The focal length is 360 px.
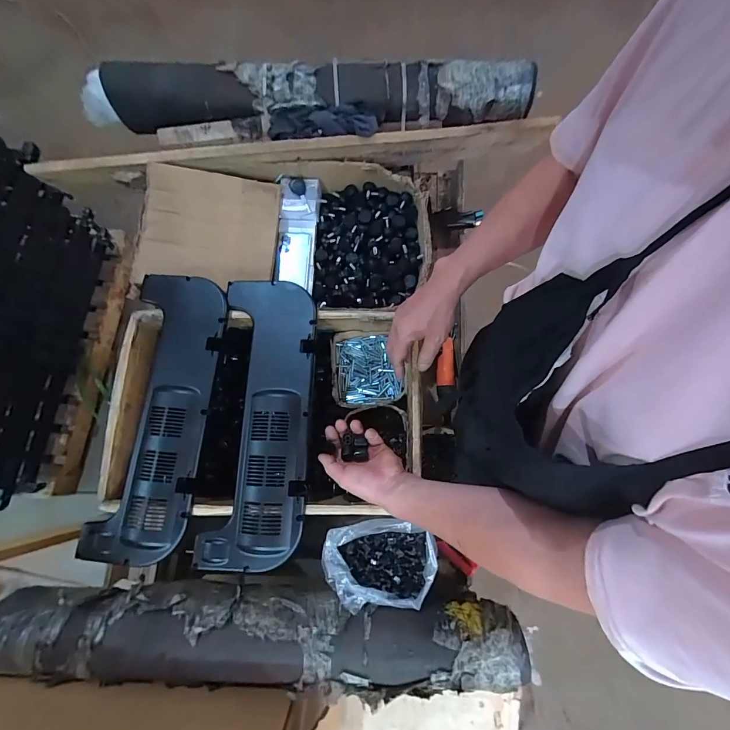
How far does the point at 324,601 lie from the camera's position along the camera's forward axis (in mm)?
557

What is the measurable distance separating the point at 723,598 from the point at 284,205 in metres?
0.846

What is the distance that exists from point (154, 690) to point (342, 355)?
0.609m

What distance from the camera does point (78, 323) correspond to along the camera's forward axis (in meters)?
1.688

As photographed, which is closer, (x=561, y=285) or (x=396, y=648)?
(x=561, y=285)

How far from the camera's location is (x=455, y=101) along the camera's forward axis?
0.740 meters

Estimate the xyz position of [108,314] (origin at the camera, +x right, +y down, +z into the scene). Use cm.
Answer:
(-106.0, -20.7, 148.9)

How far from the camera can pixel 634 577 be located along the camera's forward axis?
0.262 meters

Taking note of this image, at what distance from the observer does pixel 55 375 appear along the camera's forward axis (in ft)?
4.353

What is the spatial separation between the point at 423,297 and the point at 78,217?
150.6cm

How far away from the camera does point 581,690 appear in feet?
4.112

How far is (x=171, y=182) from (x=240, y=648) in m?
0.847

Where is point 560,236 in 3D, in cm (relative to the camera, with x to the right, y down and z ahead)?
(17.8, -11.7, 32.4)

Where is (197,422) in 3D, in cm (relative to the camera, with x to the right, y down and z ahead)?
(-27.4, 9.4, 58.6)

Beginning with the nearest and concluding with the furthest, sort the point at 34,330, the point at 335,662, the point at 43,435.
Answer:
the point at 335,662 < the point at 34,330 < the point at 43,435

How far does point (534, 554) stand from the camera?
1.231 ft

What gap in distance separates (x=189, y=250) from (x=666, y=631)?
84.8cm

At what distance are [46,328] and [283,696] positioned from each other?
1389mm

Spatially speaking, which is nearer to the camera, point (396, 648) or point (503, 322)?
point (503, 322)

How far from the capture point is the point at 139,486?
0.556 metres

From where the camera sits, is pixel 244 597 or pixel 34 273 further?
pixel 34 273

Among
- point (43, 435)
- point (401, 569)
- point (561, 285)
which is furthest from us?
point (43, 435)

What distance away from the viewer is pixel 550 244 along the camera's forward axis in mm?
338
